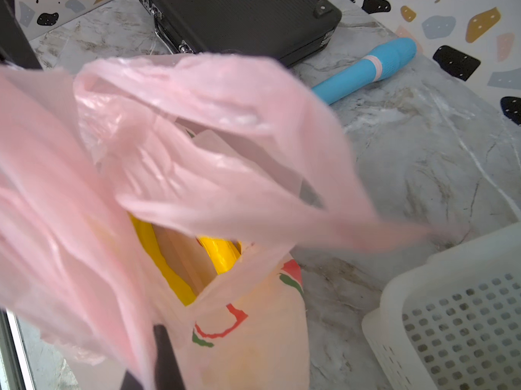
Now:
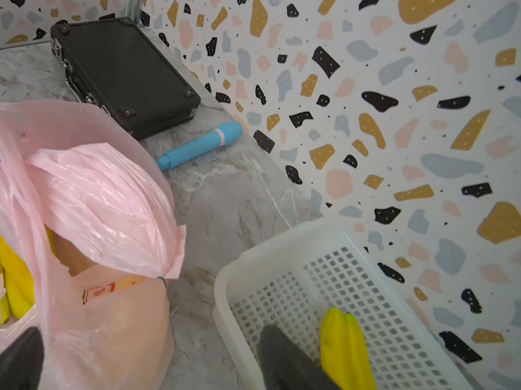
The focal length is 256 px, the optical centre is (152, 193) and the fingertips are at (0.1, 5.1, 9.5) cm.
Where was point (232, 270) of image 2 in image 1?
[413, 282]
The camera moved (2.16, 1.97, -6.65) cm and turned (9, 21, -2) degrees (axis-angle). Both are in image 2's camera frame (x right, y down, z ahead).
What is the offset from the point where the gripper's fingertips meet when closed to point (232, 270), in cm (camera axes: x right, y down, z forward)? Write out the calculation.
In image 1: (413, 282)
Lens distortion: small
Without the rotation = (413, 282) rotated by (-9, -21, 2) degrees = (275, 308)
Disparity in x = 275 - 232 = 43 px
Pixels from centre = 275 - 152 = 123 px
Depth = (focal length * move right - pixels from centre * move ahead) / disparity = (256 * 2.16 - 123 * (-6.65)) / 43 = (552.96 - (-817.95)) / 43 = 1370.91 / 43 = 31.9 cm
Right of the camera: about 10.0 cm
Down from the camera: about 8.9 cm
From the fingertips = (right, down, depth) - fingertips = (10.0, 8.9, 31.9) - (0.1, 5.1, 9.5) = (9.9, 3.8, 22.4) cm
Between the fingers? no
